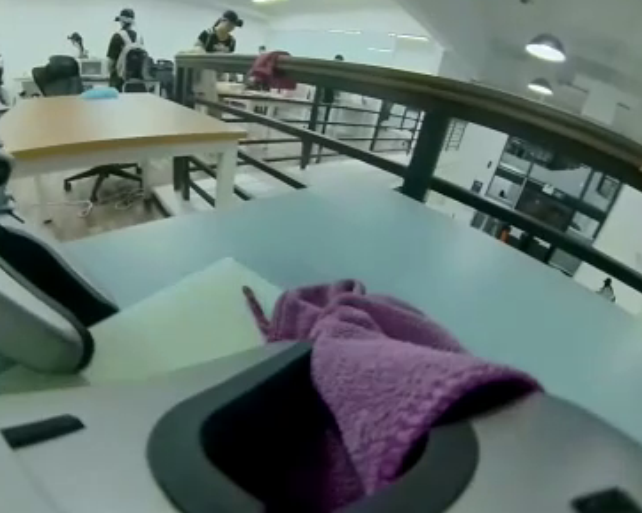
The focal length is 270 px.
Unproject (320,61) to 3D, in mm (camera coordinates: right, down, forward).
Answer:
(-1, -575, 660)

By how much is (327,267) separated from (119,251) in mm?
220

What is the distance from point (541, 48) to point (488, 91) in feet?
11.742

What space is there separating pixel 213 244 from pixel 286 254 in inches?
3.22

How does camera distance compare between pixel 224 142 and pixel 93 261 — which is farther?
pixel 224 142

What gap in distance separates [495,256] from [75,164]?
0.924m

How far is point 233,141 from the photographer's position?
0.801 metres

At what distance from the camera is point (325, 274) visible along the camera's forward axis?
28.7 centimetres

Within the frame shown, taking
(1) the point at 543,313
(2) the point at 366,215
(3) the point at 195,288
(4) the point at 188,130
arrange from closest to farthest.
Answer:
(3) the point at 195,288, (1) the point at 543,313, (2) the point at 366,215, (4) the point at 188,130

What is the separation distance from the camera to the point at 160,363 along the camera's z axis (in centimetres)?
12.0

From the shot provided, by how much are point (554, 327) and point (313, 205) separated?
1.250 feet

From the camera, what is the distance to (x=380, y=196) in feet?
1.703

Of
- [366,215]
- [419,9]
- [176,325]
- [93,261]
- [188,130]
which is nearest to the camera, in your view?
[176,325]

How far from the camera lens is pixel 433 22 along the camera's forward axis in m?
2.682

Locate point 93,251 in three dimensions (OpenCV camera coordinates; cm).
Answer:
(-23.0, 0.4, 22.3)

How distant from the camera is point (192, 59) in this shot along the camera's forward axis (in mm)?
1090

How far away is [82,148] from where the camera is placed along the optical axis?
483 millimetres

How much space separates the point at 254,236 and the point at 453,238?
320 millimetres

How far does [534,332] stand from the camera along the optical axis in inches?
10.43

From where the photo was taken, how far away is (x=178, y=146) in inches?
26.63

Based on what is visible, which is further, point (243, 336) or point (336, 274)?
point (336, 274)

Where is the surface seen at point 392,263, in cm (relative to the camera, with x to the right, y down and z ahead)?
(9.0, 1.0, 33.1)

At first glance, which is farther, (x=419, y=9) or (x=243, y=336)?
(x=419, y=9)
